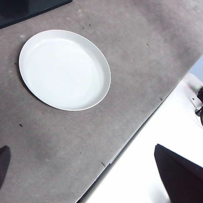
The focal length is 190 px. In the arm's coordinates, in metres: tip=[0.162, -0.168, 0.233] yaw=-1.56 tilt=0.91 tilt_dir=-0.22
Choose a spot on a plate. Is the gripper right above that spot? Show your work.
Plate: pixel (65, 69)
Spot straight below the gripper: (45, 188)
Error right in the picture ~ 0.017 m
Error up in the picture ~ 0.224 m
Picture right, in the arm's axes = (cos(yaw), sin(yaw)) = (cos(-1.56), sin(-1.56)) = (0.011, -1.000)
Picture up, in the arm's axes = (-sin(yaw), cos(yaw)) = (1.000, 0.011)
Move = error right * picture right + error up * picture up = 0.017 * (0.011, -1.000) + 0.224 * (1.000, 0.011) = (0.224, -0.015) m
Goal = tip + move = (0.162, -0.168) + (0.224, -0.015) = (0.386, -0.183) m
Length of the move = sqrt(0.224**2 + (-0.015)**2) = 0.225 m
Lined up (within 0.02 m)? 0.225 >= 0.02, so no
